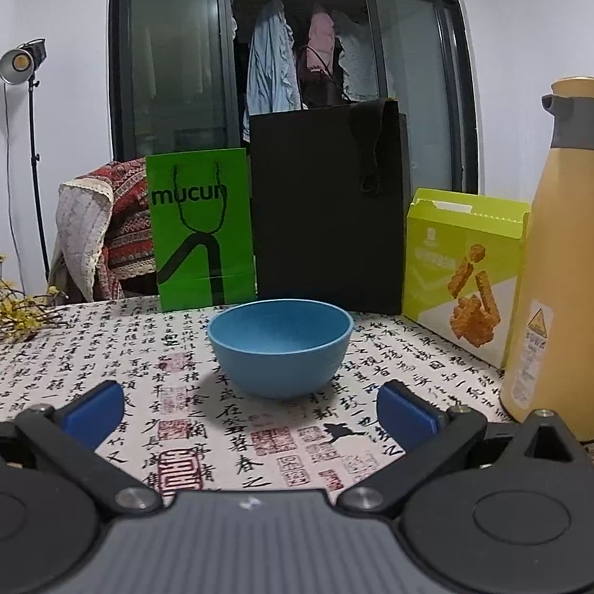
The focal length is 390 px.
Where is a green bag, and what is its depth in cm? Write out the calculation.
Pixel: (201, 230)
Opposite edges: (151, 233), (251, 225)
Span in pixels = sqrt((251 - 151)^2 + (233 - 225)^2) = 100 px
Physical span ≈ 17.3 cm
Distance from the camera = focal length * physical span / span in pixels = 390 * 17.3 / 100 = 67.5 cm
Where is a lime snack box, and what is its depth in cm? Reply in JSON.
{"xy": [459, 276], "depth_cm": 45.0}
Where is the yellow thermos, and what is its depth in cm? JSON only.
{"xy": [584, 271], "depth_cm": 21.5}
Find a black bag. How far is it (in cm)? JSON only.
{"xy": [329, 209], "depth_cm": 59.9}
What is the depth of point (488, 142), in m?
2.246
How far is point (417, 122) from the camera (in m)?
2.283
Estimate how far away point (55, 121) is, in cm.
171.0
